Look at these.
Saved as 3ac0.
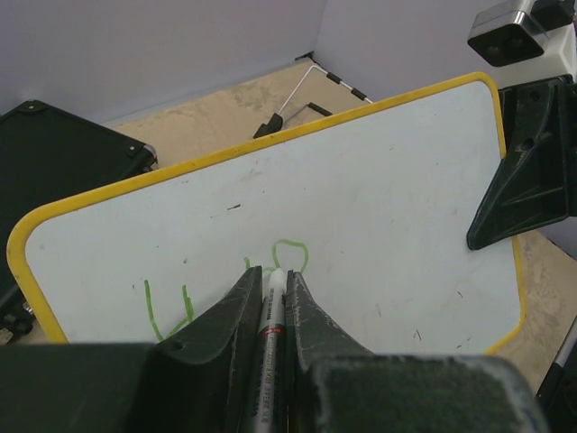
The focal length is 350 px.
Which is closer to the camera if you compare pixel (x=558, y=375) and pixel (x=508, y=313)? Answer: Pixel (x=508, y=313).
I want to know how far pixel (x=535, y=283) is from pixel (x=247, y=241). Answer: 0.559 metres.
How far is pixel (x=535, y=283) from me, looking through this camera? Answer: 0.552 metres.
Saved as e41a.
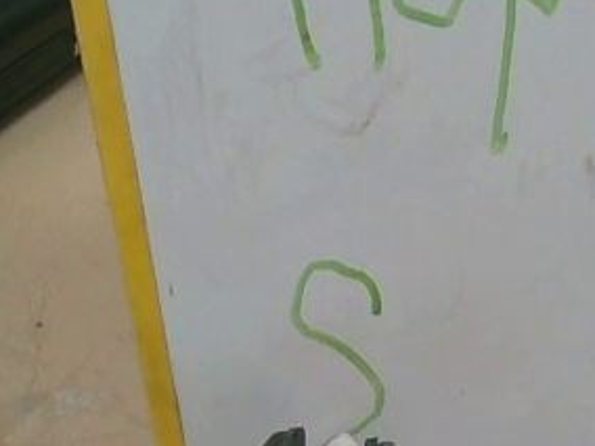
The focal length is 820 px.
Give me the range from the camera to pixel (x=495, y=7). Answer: 0.172 metres.
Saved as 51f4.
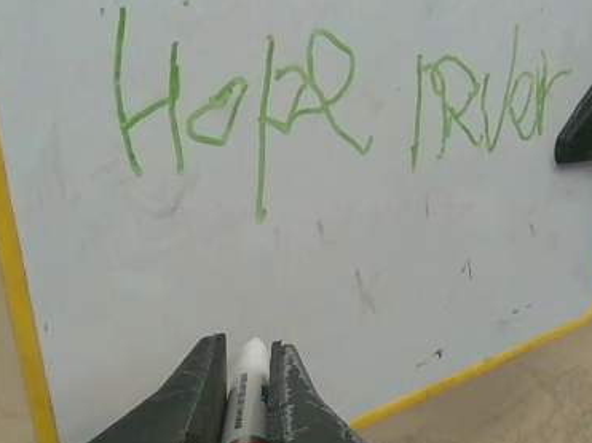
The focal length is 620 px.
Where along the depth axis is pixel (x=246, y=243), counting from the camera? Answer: 0.215 metres.
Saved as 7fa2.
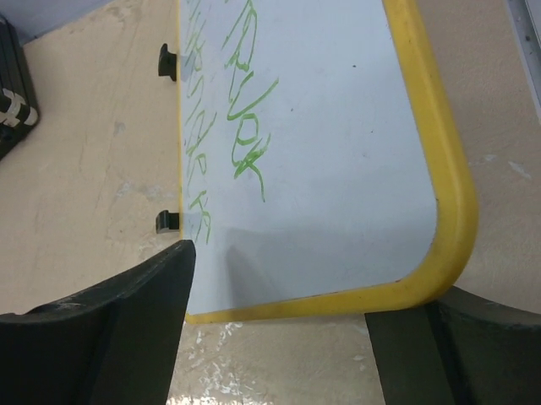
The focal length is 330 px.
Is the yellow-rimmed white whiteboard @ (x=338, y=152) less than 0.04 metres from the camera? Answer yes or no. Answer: No.
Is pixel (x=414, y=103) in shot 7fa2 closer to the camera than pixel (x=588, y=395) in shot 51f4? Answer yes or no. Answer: Yes.
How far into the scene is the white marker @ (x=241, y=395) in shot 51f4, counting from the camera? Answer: 0.122 metres.
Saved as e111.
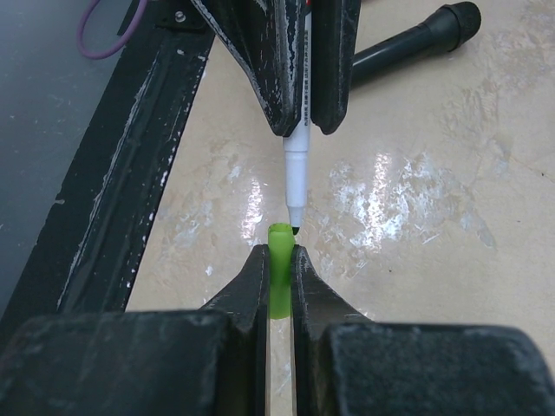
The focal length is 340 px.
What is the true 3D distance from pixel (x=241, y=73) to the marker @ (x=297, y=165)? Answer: 0.335 metres.
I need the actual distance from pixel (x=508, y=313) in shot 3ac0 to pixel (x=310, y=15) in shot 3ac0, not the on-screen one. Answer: 0.731 metres.
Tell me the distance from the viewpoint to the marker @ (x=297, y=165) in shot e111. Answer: 0.122 metres.
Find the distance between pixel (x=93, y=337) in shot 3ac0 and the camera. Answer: 0.153 metres.
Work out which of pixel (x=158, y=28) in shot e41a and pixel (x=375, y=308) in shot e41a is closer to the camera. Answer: Pixel (x=158, y=28) in shot e41a.
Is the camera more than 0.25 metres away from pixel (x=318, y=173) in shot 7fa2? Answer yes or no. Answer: No.
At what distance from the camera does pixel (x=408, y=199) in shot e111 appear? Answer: 0.343 metres.
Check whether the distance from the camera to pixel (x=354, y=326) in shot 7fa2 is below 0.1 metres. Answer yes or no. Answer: No.
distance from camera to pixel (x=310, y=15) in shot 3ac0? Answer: 0.769 metres.
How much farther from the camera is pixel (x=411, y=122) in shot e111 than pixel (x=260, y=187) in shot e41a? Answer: 0.208 metres.
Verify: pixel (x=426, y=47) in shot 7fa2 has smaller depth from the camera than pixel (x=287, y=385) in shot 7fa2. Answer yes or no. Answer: Yes.
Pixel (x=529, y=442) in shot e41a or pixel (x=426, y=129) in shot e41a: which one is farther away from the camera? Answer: Pixel (x=529, y=442) in shot e41a.
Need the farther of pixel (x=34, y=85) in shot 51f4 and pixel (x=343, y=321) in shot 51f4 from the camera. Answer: Pixel (x=343, y=321) in shot 51f4.
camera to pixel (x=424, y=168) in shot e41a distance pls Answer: 0.176 metres.
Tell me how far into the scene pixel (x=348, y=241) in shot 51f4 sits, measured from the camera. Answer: 0.240 metres.
